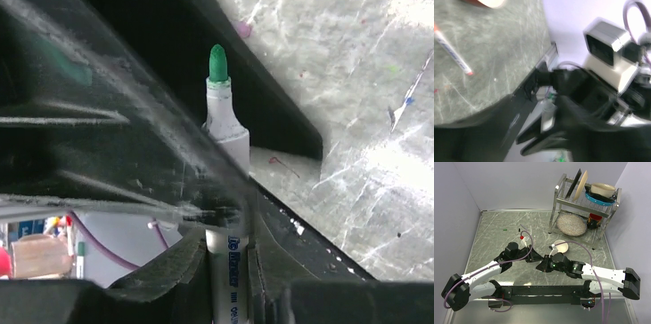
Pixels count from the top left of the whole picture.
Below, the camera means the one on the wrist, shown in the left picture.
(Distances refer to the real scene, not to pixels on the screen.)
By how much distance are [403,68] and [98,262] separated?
2.149ft

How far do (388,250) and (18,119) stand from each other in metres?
0.25

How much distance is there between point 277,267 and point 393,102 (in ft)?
0.69

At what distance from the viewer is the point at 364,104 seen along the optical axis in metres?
0.26

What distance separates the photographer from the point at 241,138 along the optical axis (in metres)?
0.09

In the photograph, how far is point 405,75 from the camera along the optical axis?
0.24 m

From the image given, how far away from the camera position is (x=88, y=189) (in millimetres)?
95

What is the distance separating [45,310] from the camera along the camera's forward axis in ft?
0.11

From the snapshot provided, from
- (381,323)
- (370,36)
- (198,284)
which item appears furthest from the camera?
(370,36)

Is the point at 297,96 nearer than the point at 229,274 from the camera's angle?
No

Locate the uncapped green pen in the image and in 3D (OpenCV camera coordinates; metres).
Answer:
(225, 138), at (0.002, -0.006, 0.088)

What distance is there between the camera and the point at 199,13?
11.8 centimetres

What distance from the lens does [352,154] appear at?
0.27 meters

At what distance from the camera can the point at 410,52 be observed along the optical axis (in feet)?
0.77

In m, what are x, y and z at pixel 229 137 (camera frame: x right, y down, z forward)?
(0.003, -0.006, 0.088)

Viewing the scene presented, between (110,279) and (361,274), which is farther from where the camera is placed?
(110,279)

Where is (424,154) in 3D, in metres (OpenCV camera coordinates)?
(0.142, -0.006, 0.229)

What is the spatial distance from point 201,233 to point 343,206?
0.652 feet
